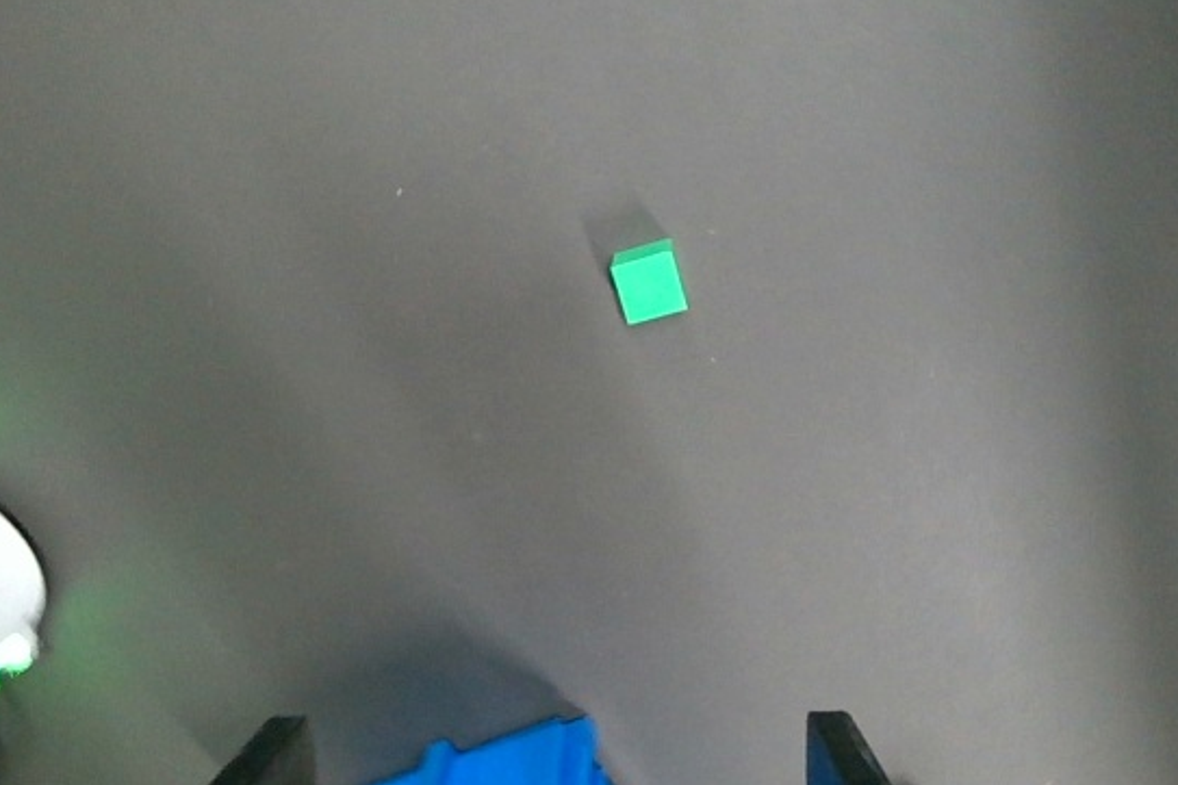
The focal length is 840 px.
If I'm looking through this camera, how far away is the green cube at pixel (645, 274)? About 47.3 cm.
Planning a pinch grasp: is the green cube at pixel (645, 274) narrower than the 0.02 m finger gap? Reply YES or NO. NO.
